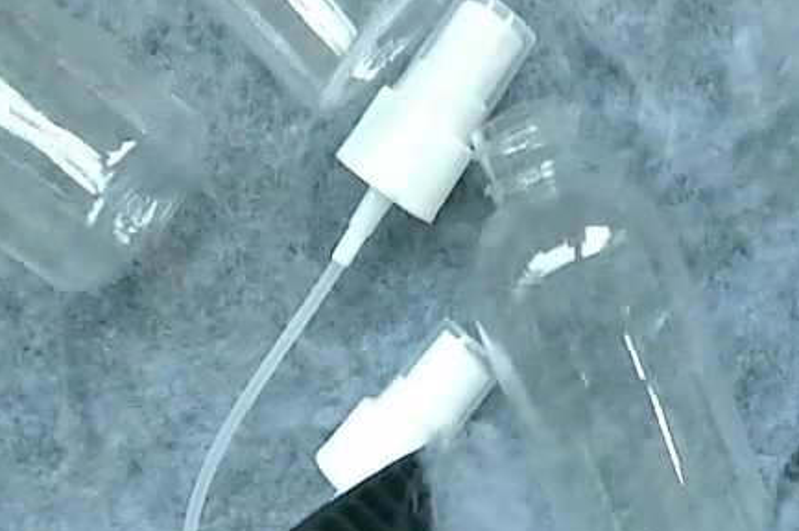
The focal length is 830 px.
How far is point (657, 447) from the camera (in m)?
0.181
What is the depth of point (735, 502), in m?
0.185
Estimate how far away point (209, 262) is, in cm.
18.3
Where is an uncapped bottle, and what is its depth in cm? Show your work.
Position in the image: (624, 388)
Edges: (524, 426), (718, 357)
Apparent span = √((718 - 524)² + (426 - 357)²) = 206 px
True span ≈ 4.5 cm
Depth = focal length · true span / apparent span = 830 · 4.5 / 206 = 18.1 cm
